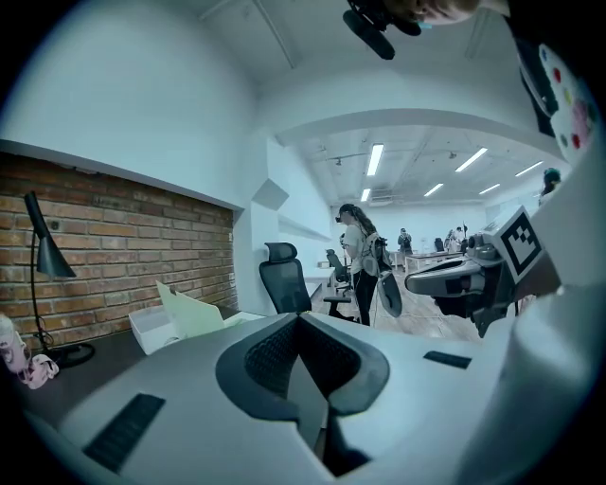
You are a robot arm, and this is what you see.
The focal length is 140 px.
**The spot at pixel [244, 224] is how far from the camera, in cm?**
106.5

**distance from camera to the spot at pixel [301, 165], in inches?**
110.5

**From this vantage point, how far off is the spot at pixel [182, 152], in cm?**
55.7

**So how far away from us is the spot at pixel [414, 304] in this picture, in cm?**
206.6

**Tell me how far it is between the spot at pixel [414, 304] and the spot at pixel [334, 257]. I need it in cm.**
203.2

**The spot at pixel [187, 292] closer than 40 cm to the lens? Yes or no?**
No.

